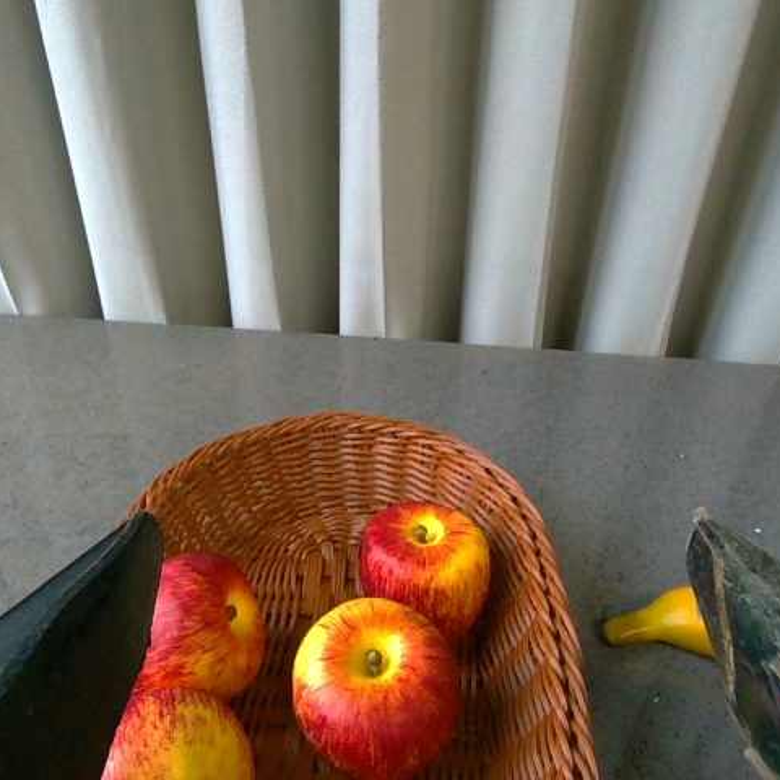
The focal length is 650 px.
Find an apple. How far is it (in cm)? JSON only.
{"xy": [377, 697], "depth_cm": 25.9}
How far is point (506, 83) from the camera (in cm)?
54.1
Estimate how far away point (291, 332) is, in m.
0.709
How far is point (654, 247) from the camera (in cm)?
60.7
